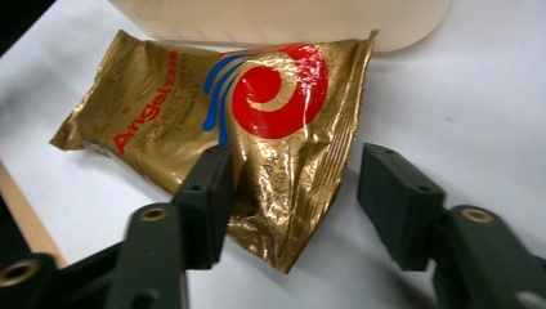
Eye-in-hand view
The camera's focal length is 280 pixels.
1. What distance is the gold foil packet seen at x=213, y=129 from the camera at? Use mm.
around 107 mm
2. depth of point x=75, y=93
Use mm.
around 244 mm
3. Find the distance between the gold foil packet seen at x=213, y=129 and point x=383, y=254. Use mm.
around 77 mm
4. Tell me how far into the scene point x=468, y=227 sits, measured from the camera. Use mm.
around 63 mm
